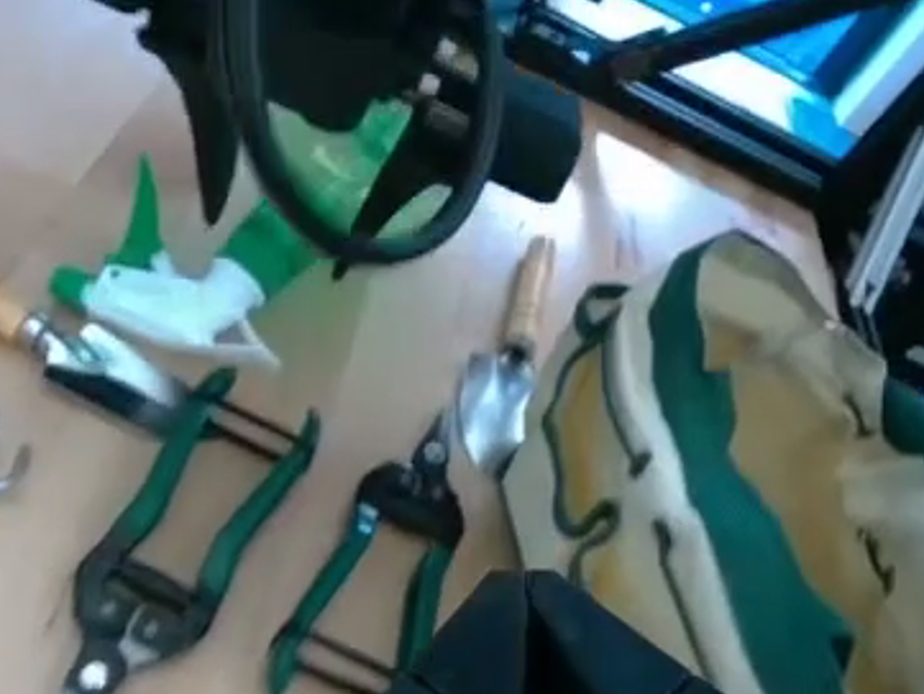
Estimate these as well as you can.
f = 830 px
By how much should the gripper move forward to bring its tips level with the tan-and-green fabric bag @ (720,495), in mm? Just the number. 128
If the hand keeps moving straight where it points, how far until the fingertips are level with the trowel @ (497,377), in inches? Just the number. 11.8
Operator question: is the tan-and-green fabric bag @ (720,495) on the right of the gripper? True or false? True
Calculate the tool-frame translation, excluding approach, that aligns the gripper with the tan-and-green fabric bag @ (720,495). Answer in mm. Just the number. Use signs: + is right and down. 72, 37
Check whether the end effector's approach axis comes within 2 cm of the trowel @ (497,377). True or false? False
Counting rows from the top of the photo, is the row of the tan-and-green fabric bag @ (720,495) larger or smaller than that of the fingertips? Smaller
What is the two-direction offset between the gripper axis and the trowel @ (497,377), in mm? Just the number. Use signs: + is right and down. 17, 45
